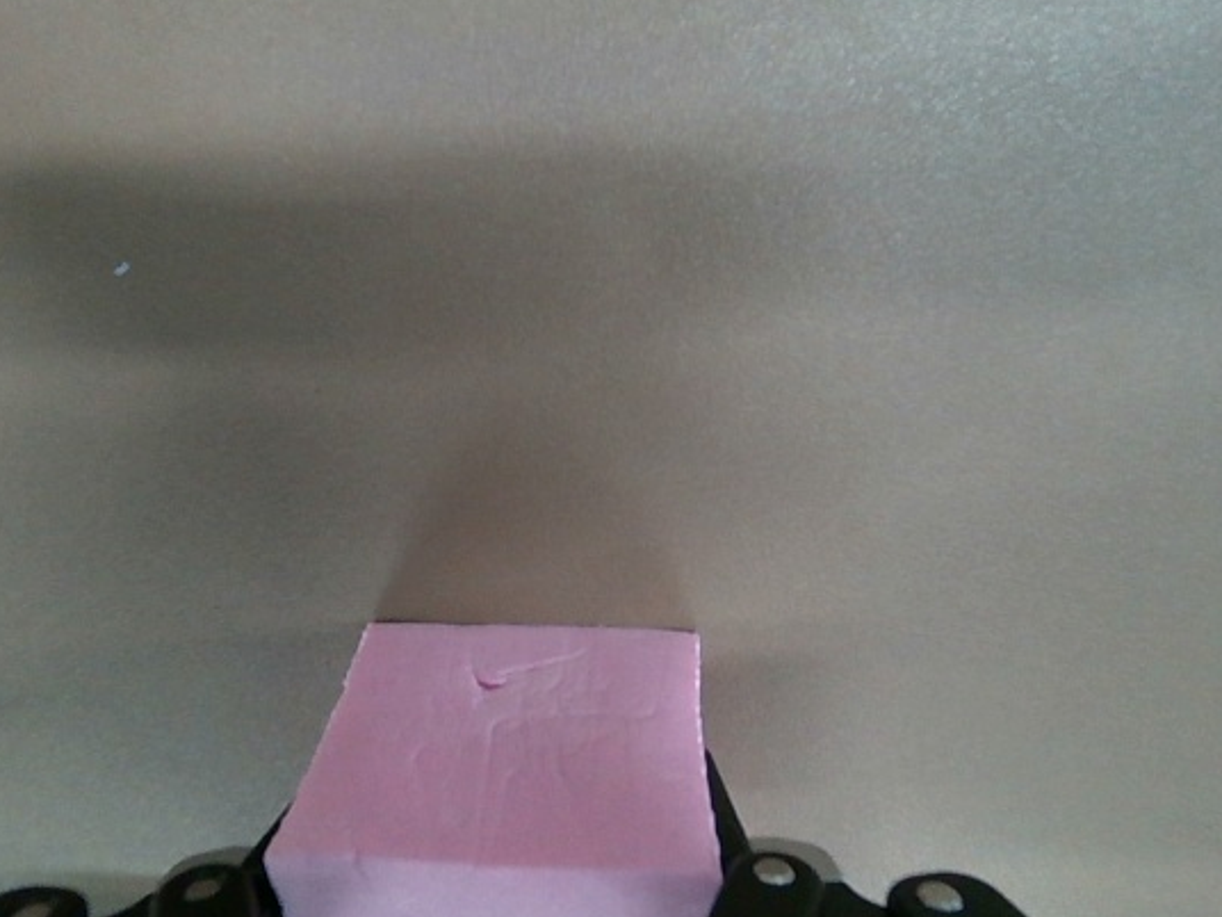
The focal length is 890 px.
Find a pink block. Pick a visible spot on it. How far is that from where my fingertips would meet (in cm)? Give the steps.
Where the fingertips would meet: at (517, 788), depth ~ 16.4 cm
Pink block: at (495, 840), depth ~ 11.6 cm
Forward = object depth - fingertip depth = 11.6 - 16.4 = -4.8 cm
Right of the fingertips ~ 0.0 cm
Down from the fingertips ~ -1.0 cm
Distance = sqrt(forward**2 + right**2 + down**2) = sqrt((-4.8)**2 + 0.0**2 + (-1.0)**2) = 4.9 cm
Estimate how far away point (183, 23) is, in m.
0.134
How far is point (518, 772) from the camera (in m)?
0.128
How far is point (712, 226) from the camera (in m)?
0.137
